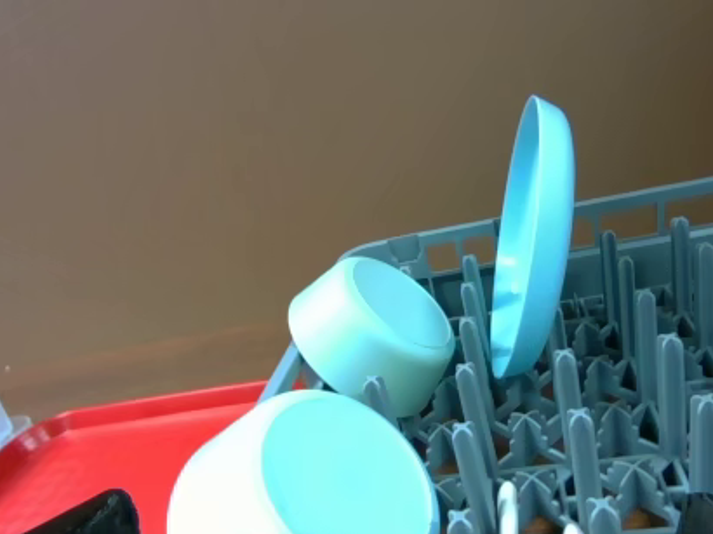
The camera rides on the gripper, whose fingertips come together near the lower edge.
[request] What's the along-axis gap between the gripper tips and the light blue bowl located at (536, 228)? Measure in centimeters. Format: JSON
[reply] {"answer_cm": 20.9}
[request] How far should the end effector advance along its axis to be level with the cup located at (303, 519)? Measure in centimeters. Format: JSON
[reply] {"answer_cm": 8.2}
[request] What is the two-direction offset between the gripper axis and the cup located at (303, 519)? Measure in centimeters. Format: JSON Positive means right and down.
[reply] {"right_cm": -3.8, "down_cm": 8.2}
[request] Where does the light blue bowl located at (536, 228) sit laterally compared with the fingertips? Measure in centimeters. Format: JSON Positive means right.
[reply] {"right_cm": 6.4}
